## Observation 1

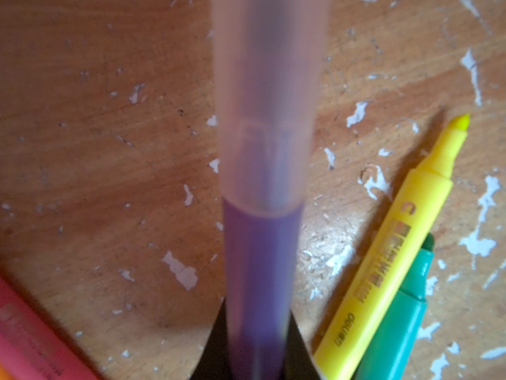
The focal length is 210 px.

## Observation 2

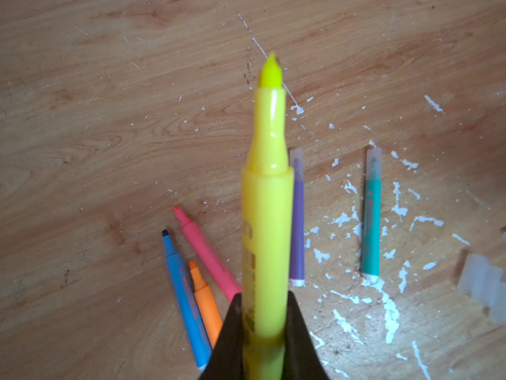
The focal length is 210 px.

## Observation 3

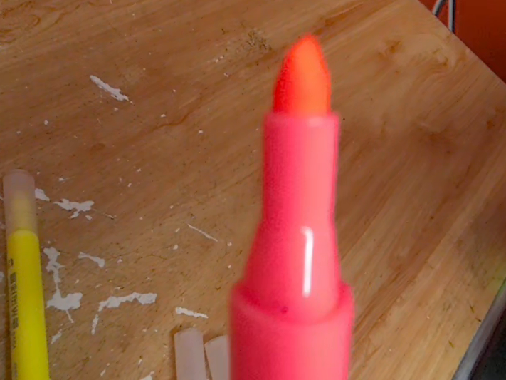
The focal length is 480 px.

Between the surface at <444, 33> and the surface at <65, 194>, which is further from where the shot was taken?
surface at <444, 33>
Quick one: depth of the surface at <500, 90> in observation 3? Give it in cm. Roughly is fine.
52
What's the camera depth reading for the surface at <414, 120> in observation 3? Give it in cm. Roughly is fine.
44
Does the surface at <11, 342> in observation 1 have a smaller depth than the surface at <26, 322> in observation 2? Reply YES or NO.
YES.
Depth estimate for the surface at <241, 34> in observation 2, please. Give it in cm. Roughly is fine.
29
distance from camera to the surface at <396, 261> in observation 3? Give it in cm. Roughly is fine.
34
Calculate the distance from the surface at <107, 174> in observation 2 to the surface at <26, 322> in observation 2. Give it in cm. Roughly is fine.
15
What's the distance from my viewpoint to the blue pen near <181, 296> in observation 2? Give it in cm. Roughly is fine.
20
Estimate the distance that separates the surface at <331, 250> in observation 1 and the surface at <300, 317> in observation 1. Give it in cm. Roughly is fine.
3
